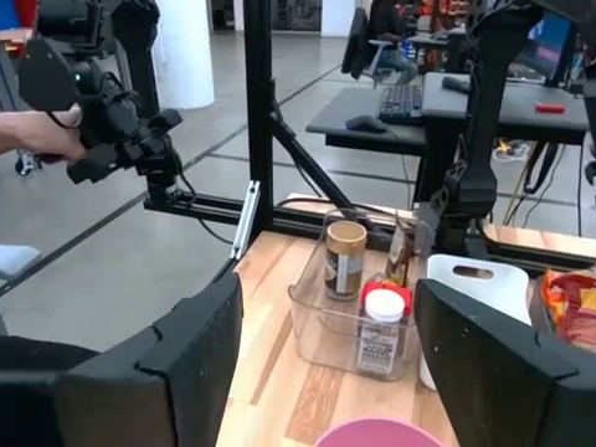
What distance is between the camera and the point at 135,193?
2.946m

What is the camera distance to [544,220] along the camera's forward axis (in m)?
2.617

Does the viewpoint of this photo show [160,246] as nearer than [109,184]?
Yes

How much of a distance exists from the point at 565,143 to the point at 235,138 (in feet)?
10.675

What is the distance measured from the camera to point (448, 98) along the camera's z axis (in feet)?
4.058

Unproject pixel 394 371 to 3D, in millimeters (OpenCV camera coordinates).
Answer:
(120, 185, 501)

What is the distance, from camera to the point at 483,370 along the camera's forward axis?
0.074 metres

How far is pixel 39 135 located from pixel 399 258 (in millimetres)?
539

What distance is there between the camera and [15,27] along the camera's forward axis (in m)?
3.082

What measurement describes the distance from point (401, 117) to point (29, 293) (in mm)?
1944

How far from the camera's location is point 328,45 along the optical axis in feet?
19.762

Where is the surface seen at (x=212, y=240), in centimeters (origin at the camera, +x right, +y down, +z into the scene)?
(-51.4, 10.2, 243.1)

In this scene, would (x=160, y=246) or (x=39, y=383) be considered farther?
(x=160, y=246)

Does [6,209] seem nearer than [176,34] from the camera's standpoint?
Yes

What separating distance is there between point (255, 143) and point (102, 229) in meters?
2.132

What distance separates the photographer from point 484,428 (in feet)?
0.245

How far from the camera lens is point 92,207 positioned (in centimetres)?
274.1

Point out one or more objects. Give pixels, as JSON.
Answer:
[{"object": "red lid", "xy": [405, 293]}]
